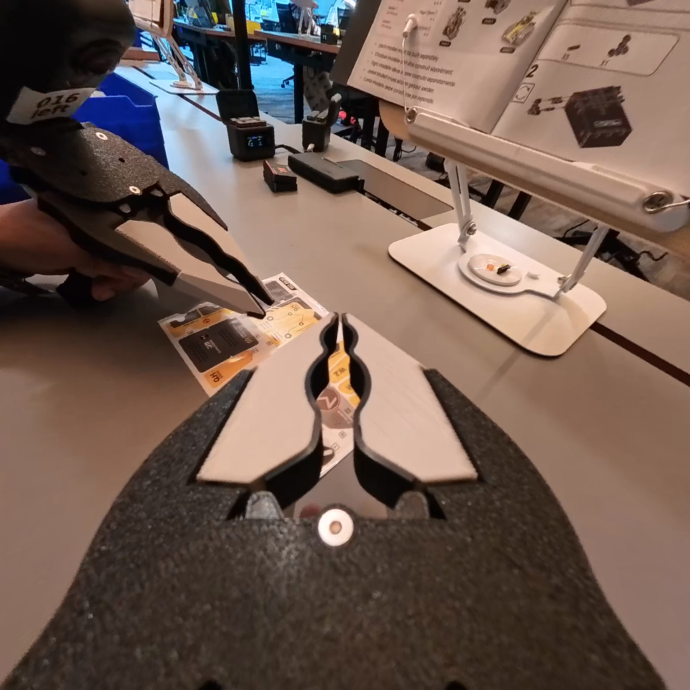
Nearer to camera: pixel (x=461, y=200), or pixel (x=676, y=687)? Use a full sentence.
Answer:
In this photo, of pixel (x=461, y=200) and pixel (x=676, y=687), the one closer to the camera is pixel (x=676, y=687).
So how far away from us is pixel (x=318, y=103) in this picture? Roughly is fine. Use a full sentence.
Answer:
Pixel (x=318, y=103) sits 295 centimetres from the camera.
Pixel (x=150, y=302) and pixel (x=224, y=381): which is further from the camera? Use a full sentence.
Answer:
Of pixel (x=150, y=302) and pixel (x=224, y=381), the one sitting further away is pixel (x=150, y=302).
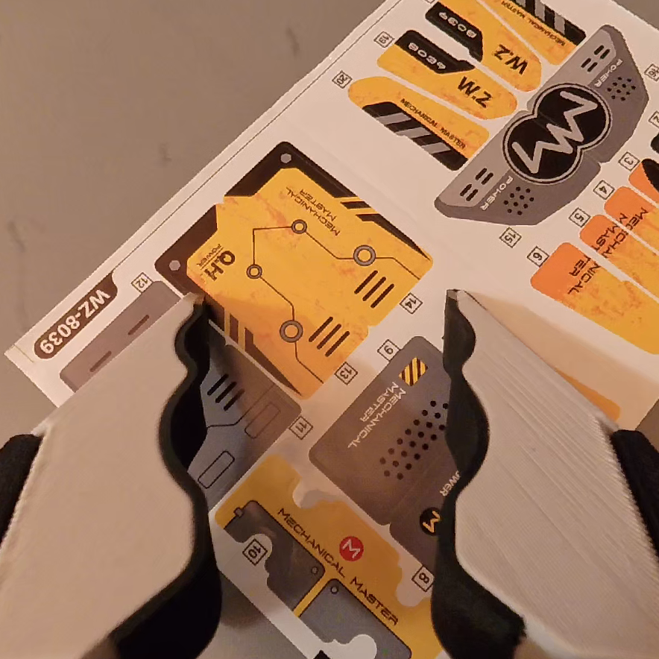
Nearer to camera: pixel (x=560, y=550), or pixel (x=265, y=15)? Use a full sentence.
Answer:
In this photo, of pixel (x=560, y=550) and pixel (x=265, y=15), the one closer to the camera is pixel (x=560, y=550).
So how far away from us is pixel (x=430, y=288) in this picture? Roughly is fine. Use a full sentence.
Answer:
Pixel (x=430, y=288) sits 16 centimetres from the camera.
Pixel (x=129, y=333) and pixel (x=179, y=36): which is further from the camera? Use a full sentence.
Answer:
Of pixel (x=129, y=333) and pixel (x=179, y=36), the one sitting further away is pixel (x=179, y=36).
